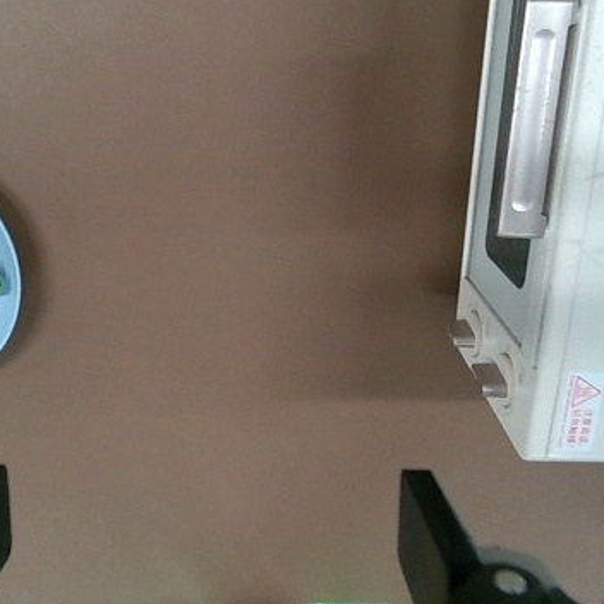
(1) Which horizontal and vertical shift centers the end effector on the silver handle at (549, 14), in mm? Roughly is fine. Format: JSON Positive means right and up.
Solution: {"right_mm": 162, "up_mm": 148}
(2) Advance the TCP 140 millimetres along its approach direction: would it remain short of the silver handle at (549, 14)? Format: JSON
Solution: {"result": true}
